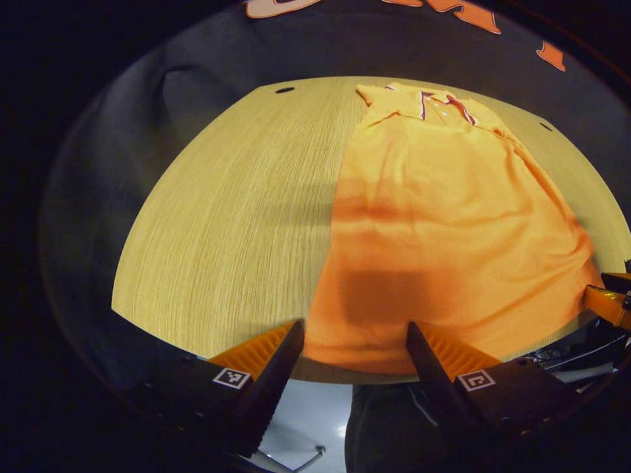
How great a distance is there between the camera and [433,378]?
68 millimetres

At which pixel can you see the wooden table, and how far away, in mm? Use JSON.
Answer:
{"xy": [211, 217], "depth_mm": 232}

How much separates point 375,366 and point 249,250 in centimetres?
15.9

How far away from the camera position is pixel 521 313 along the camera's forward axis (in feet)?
0.341

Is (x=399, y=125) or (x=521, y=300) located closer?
(x=521, y=300)

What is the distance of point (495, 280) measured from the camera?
129 millimetres

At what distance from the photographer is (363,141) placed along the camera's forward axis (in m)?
0.256

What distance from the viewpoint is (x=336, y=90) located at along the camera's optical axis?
1.320 feet

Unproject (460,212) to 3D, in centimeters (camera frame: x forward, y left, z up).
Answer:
(17.1, -14.2, 2.8)

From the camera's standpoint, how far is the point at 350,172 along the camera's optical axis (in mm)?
226

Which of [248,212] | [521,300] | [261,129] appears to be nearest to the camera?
[521,300]

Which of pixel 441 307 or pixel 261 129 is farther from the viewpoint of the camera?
pixel 261 129

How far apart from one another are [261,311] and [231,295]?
0.035 m

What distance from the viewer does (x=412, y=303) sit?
5.56 inches

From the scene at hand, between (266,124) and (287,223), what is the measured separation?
27.3 centimetres

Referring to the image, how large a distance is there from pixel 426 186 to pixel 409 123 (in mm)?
165

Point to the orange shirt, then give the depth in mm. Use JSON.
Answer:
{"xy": [447, 217], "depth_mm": 172}

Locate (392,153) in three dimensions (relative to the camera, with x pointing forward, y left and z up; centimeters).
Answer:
(23.3, -9.2, 12.1)

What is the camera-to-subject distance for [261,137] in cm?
31.3
